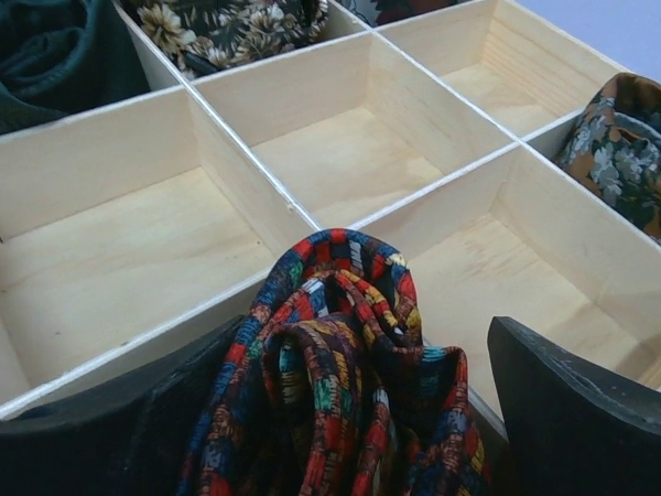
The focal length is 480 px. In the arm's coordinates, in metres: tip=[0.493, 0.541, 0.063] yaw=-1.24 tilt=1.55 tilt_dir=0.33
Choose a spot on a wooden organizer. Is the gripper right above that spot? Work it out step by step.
Wooden organizer: at (387, 132)
Where the gripper would land: (371, 328)
Error right in the image: about 0.013 m
Error up in the image: about 0.162 m
Image right, in the arm's axes = (cos(yaw), sin(yaw)) = (cos(-1.24), sin(-1.24)) = (0.325, -0.946)
Image up, in the arm's axes = (-sin(yaw), cos(yaw)) = (0.946, 0.325)
Move = error right * image right + error up * image up = 0.013 * (0.325, -0.946) + 0.162 * (0.946, 0.325) = (0.157, 0.040) m
Goal = tip + move = (0.493, 0.541) + (0.157, 0.040) = (0.650, 0.581) m
Length of the move = sqrt(0.157^2 + 0.040^2) = 0.162 m
Lined up (within 0.02 m)? 0.162 >= 0.02, so no
